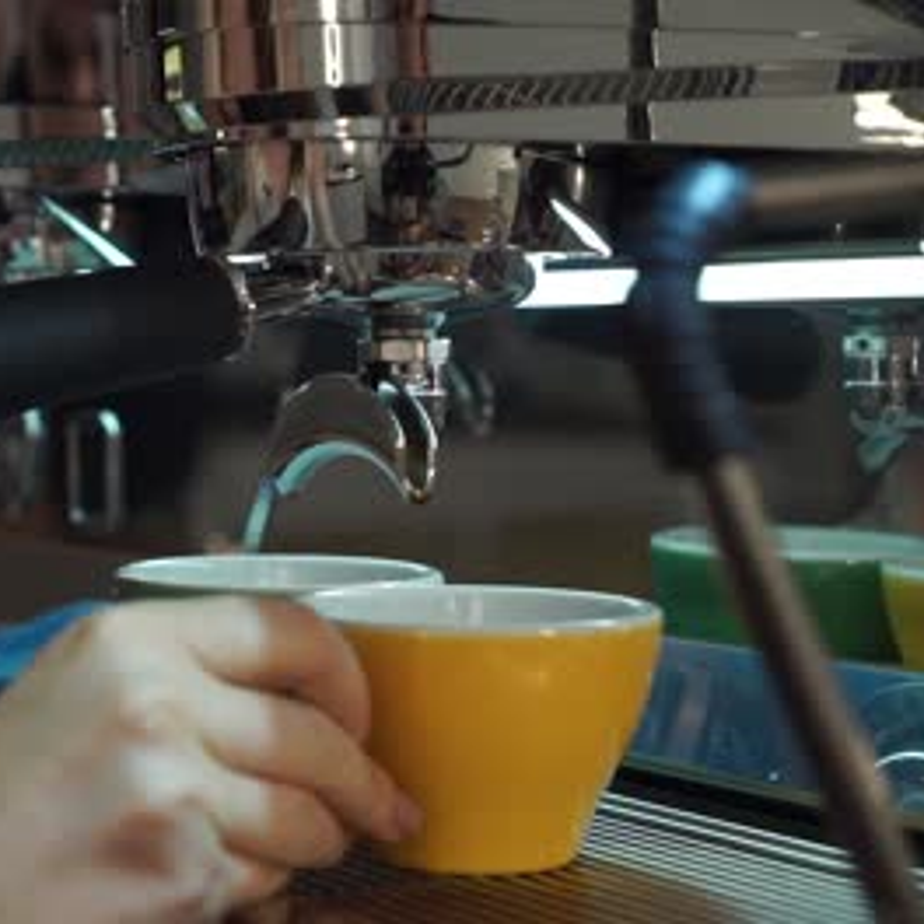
How far off is the blue cloth at pixel [12, 649] from the yellow ceramic cup at pixel [498, 712]? Report lengths in inches. Reply in plain English.
Straight-line distance, the yellow ceramic cup at pixel [498, 712] to the blue cloth at pixel [12, 649]: 12.2 in.

Please report the distance between the lens and the blue cloth. Report lengths in inches. Use a full sentence.
The distance from the camera to the blue cloth is 38.7 in.

